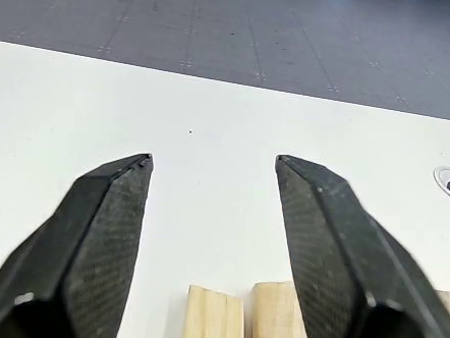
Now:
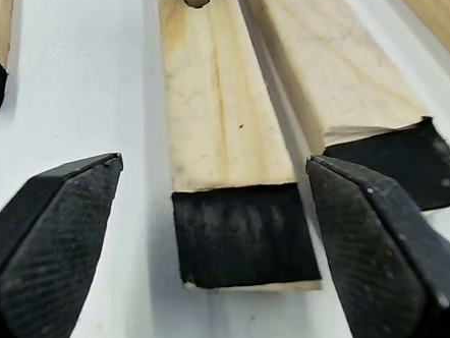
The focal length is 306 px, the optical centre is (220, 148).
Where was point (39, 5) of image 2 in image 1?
out of view
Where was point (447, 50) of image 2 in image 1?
out of view
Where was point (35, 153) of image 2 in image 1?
out of view
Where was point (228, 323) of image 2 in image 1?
out of view
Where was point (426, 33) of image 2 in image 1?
out of view
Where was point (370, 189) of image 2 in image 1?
on the gripper
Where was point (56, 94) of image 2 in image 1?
out of view
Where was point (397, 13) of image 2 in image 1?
out of view
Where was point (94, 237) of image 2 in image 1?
on the gripper
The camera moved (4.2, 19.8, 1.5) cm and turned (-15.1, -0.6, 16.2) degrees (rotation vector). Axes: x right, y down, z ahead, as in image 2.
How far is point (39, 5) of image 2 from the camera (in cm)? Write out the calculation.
Match in image 1: out of view, so can't triangulate
Depth by eye ≈ 17.1 cm
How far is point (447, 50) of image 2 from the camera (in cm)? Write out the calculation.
Match in image 1: out of view, so can't triangulate
Depth by eye ≈ 15.2 cm
